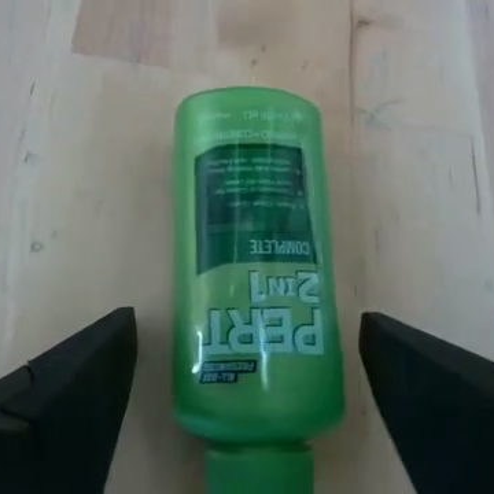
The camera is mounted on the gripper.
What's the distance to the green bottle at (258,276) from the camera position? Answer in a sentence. Measured from the camera, the green bottle at (258,276) is 0.090 m away.
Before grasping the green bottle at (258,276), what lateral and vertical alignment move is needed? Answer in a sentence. Centering the claw on the green bottle at (258,276) means moving it 0.000 m to the right and 0.020 m up.
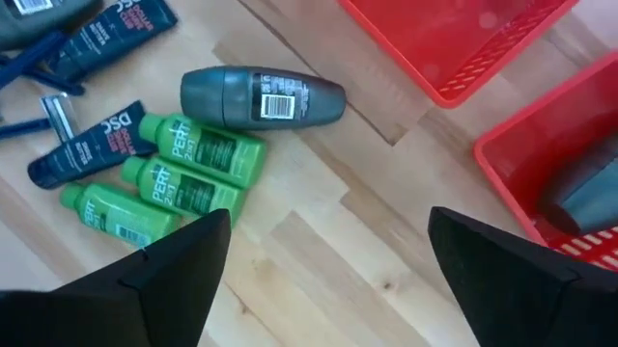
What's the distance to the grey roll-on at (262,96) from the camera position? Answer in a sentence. Measured from the camera, the grey roll-on at (262,96) is 0.209 m away.
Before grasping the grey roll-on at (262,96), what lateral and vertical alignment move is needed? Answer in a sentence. Centering the claw on the grey roll-on at (262,96) means moving it 0.041 m to the left and 0.029 m up.
